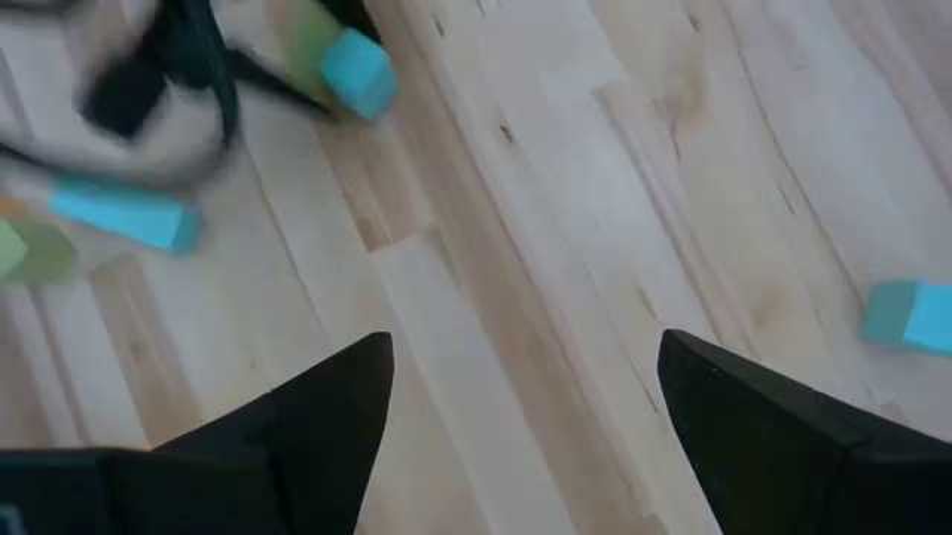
If the gripper's shell got scuffed by the green block at (37, 251), which side, left or right in the camera's view, would the scuff most likely be on?
Answer: left
Copying the photo's arrangement of the cyan cube at (908, 320) and the green block at (37, 251) onto a shelf, which side would the green block at (37, 251) occupy, left or right?
Answer: left
